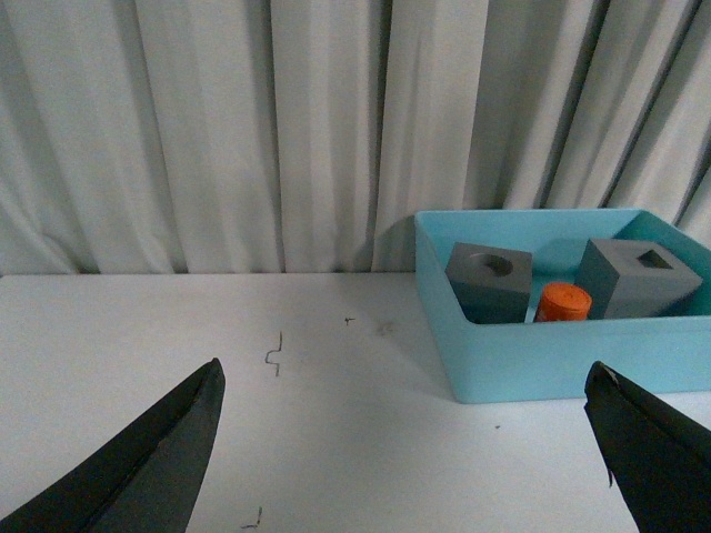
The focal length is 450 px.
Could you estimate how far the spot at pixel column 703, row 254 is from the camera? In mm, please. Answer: 493
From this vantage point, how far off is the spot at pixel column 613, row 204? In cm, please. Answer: 59.8
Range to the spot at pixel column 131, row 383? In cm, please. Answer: 45.2
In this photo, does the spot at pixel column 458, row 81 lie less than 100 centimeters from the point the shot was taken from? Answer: Yes
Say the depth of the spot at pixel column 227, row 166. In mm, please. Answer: 531
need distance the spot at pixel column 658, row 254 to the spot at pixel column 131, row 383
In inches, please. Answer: 23.8
